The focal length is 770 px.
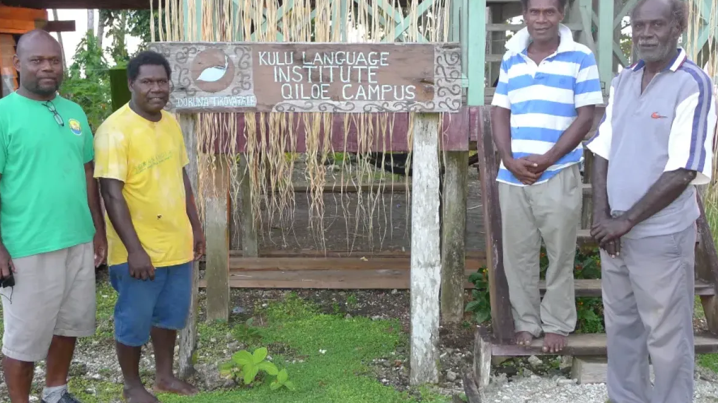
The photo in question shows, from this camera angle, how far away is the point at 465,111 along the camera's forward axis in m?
4.72

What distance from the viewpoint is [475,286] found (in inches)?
208

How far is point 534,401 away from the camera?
12.3 ft

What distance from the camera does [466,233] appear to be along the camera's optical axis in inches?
325

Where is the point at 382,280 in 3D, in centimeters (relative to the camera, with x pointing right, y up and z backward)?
(18, -60, -591)

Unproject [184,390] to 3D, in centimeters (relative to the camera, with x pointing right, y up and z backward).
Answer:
(-86, -94, -384)

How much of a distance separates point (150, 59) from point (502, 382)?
2350mm

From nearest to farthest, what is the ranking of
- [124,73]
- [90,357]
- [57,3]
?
[90,357], [124,73], [57,3]

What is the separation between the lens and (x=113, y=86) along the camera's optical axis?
756 cm

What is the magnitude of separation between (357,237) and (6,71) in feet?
17.3

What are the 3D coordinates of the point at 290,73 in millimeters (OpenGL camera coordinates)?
(-335, 628, -3751)

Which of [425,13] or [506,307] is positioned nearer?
[506,307]

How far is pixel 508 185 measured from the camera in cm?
370

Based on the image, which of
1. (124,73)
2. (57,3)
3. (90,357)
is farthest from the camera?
(57,3)

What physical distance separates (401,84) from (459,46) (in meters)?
0.33

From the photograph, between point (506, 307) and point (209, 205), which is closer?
point (506, 307)

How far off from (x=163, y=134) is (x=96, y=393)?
4.74 feet

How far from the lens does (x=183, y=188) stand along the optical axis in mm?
3598

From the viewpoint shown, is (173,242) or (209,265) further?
(209,265)

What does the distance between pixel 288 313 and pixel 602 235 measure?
2.90 metres

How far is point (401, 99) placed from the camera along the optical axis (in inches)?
147

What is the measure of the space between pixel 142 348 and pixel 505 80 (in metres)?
2.68

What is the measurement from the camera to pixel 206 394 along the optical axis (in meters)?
3.84
